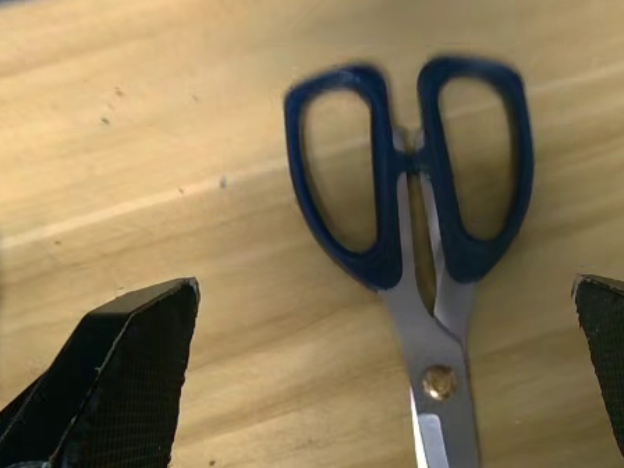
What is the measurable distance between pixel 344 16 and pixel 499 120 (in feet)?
0.233

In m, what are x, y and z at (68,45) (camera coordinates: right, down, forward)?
(-0.094, -0.073, 0.215)

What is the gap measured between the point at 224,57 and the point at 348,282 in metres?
0.098

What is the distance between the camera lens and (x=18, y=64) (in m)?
0.214

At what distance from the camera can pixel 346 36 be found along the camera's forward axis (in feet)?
0.678

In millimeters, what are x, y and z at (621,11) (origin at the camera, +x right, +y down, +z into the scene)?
(117, -84, 201)

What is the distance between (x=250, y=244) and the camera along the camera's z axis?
18.5 cm

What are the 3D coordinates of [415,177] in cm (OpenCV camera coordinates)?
(3.5, -1.9, 18.5)

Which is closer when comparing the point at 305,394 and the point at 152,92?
the point at 305,394

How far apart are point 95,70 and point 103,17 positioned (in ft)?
0.079

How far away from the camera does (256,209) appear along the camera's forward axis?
0.189 metres

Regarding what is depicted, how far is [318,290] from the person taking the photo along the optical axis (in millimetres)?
179

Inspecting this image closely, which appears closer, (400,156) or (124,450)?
(124,450)

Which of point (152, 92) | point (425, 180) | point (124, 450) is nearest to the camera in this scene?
point (124, 450)

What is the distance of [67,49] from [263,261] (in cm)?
11.6

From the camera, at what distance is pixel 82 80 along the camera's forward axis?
209 millimetres

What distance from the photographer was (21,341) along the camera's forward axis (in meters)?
0.181

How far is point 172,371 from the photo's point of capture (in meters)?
0.090

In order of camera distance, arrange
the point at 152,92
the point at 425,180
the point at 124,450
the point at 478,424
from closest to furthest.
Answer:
the point at 124,450 → the point at 478,424 → the point at 425,180 → the point at 152,92

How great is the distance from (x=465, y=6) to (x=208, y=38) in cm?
9.9

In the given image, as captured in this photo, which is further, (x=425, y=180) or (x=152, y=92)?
(x=152, y=92)

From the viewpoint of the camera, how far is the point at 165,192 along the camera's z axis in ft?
0.633

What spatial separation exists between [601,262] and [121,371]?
0.157m
